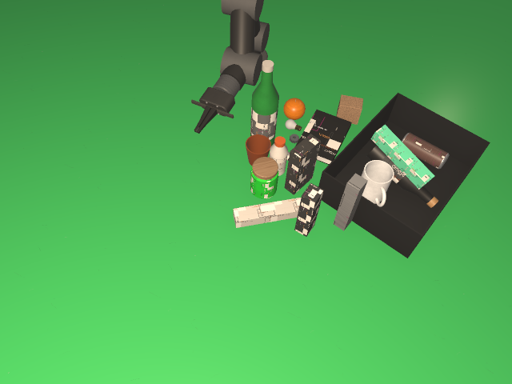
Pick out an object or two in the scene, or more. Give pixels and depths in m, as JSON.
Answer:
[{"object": "book", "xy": [327, 133], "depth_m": 1.448}]

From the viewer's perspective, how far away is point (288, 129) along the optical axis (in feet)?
4.858

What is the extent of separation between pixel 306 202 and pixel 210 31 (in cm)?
91.1

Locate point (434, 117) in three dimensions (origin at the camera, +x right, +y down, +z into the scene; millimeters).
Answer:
(529, -222, 1387)

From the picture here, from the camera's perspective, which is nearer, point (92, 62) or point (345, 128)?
point (345, 128)

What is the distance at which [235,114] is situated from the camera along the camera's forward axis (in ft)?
4.945

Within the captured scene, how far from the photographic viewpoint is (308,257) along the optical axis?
122.9 cm

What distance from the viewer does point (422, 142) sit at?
53.72 inches

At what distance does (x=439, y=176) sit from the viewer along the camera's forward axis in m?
1.393

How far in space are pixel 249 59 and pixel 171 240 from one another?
55.6 cm

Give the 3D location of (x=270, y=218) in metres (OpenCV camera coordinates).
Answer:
(0.038, 0.070, 1.265)

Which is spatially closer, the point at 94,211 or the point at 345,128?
the point at 94,211

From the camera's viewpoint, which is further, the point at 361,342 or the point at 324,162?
the point at 324,162

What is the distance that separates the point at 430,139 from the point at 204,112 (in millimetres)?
705

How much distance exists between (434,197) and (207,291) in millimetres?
678

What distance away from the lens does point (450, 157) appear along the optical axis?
1437 mm

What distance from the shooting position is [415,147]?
136.7 centimetres

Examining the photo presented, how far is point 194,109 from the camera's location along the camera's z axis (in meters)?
1.514
